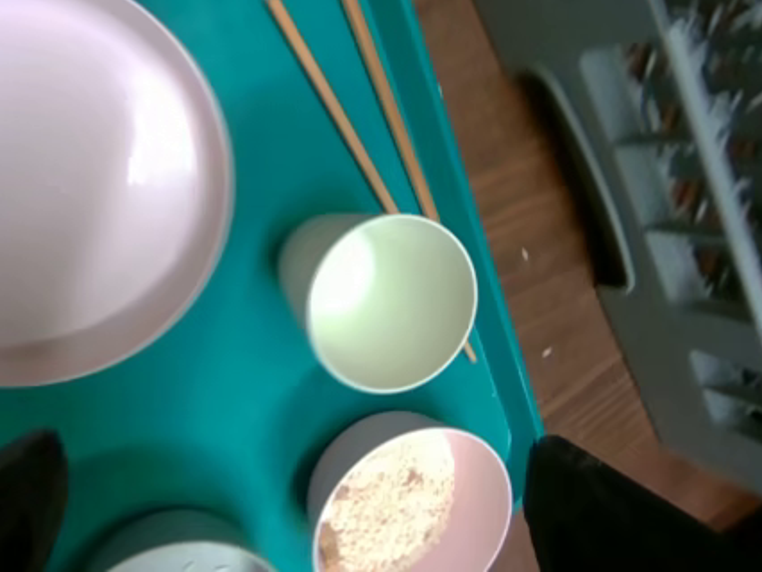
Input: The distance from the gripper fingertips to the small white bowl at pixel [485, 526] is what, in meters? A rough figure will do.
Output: 0.29 meters, roughly.
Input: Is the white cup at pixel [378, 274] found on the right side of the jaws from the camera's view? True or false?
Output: True
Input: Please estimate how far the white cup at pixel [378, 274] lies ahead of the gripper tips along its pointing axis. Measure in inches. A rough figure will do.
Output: 7 inches more.
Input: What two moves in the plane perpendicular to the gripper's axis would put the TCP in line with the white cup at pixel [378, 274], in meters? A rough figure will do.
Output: It's 0.04 meters right and 0.07 meters down.
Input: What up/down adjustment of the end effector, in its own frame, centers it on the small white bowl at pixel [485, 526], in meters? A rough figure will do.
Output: Go 0.22 meters down.
